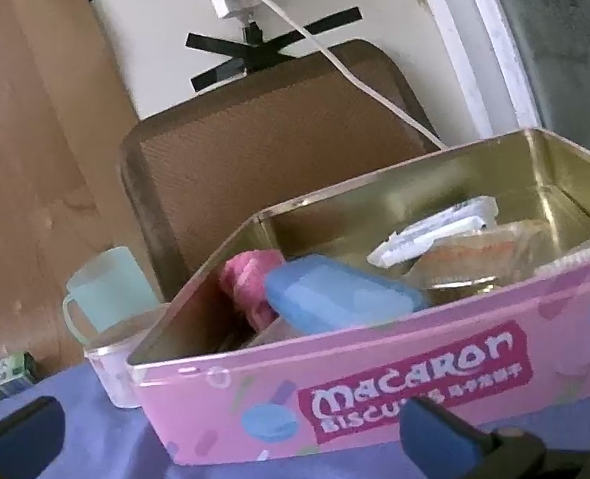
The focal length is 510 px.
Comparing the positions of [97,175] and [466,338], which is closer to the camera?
[466,338]

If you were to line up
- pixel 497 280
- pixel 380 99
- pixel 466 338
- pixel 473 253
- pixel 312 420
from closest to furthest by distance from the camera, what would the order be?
pixel 466 338
pixel 312 420
pixel 497 280
pixel 473 253
pixel 380 99

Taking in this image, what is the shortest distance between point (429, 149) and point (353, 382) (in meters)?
0.449

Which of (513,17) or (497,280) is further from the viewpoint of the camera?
(513,17)

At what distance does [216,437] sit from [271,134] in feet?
1.304

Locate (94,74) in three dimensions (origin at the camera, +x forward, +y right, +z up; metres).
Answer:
(0.554, -0.232, 0.200)

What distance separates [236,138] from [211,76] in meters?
0.088

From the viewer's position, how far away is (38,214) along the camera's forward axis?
567mm

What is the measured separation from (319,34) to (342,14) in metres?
0.043

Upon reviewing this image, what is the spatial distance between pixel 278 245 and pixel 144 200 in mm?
165

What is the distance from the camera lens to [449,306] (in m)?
0.203

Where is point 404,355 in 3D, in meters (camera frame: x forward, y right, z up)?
(0.214, 0.048, -0.049)

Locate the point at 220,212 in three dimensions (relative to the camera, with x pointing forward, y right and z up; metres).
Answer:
(0.580, -0.085, 0.031)

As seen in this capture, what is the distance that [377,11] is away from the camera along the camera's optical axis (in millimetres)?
624

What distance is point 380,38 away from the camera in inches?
24.82

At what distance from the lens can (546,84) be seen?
0.564 m

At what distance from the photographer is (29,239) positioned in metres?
0.569

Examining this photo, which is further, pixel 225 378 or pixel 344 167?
pixel 344 167

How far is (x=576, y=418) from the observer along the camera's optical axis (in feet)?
0.648

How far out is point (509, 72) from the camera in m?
0.604

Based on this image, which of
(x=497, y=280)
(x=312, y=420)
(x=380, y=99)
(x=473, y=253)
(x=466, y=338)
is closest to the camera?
(x=466, y=338)

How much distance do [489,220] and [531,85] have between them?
0.321 metres

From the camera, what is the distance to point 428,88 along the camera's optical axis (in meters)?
0.653
